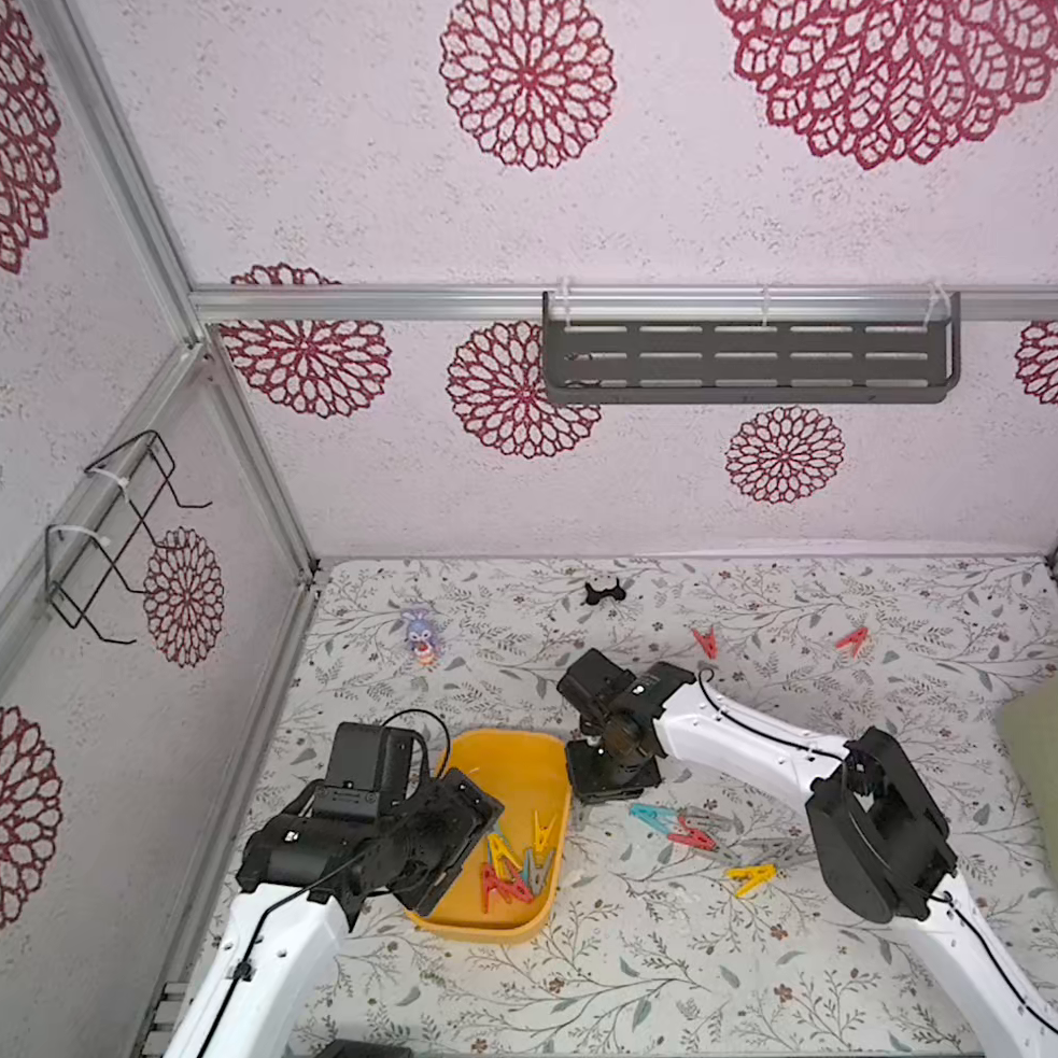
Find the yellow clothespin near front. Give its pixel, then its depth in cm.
(750, 878), 91.3 cm
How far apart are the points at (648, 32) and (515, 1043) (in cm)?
99.7
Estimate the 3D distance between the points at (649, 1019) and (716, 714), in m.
0.354
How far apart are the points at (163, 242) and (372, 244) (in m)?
0.221
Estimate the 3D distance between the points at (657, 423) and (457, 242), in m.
0.337
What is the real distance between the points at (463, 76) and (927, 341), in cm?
57.5
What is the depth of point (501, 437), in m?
1.120
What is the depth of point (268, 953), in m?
0.483
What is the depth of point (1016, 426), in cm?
112.1
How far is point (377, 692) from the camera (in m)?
1.090
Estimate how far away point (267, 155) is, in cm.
83.9
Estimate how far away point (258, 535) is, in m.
1.177
